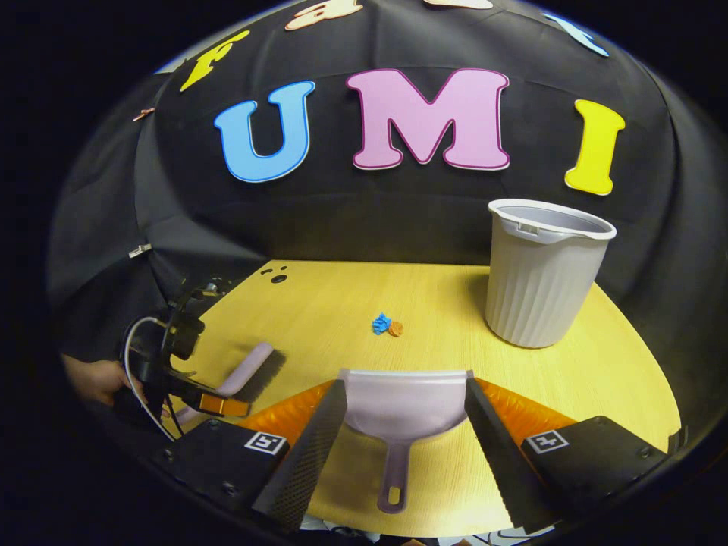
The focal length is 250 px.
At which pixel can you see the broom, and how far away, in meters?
(245, 371), 0.323 meters

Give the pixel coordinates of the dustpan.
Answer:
(404, 402)

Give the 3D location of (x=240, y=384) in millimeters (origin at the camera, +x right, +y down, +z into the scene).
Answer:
(-201, 188, 303)

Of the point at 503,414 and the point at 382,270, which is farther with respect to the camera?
the point at 382,270

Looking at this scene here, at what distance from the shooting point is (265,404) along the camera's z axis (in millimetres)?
310

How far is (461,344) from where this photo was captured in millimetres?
397

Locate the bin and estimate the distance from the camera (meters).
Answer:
[544,277], 0.257 meters

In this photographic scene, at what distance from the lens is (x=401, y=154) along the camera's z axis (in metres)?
0.47

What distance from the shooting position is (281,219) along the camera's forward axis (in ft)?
2.15

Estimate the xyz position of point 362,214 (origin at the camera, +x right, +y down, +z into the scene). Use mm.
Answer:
(-6, -165, 596)

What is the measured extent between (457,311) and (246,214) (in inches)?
26.02

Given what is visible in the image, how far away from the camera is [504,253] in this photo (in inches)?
12.02

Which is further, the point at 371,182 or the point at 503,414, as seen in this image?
the point at 371,182

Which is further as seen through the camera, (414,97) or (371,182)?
(371,182)

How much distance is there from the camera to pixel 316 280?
659mm

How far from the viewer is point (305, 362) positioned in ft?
1.30

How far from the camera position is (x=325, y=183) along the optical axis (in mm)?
557

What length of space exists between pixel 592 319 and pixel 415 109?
25.95 inches

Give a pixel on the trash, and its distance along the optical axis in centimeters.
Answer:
(385, 326), 44.9 centimeters

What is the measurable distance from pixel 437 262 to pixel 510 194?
29.0 cm

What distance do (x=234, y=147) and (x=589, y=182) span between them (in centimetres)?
90.8
